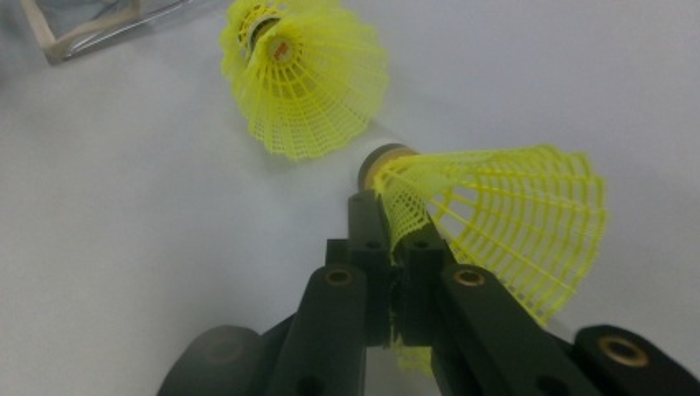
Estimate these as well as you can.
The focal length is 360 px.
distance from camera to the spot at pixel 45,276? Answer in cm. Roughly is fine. I'd say 15 cm.
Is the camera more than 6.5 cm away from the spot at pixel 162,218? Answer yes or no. yes
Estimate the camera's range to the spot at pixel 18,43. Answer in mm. Around 254 mm.
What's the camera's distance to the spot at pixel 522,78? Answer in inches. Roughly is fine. 7 in, roughly.
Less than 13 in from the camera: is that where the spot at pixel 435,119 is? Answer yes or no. yes
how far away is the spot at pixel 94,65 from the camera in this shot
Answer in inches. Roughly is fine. It's about 9 in away.
